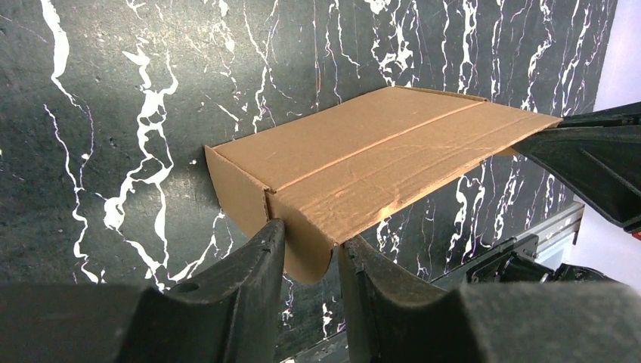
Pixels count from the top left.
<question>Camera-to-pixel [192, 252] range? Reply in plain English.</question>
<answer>Roughly 23.7 centimeters.</answer>
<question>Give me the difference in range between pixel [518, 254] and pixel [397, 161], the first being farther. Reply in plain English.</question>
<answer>Just about 35.5 centimeters.</answer>
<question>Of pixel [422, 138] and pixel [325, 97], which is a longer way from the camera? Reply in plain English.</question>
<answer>Pixel [325, 97] is more distant.</answer>
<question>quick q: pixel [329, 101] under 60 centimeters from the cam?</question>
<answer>Yes.</answer>
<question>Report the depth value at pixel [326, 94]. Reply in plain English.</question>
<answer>That's 26.6 centimeters.</answer>
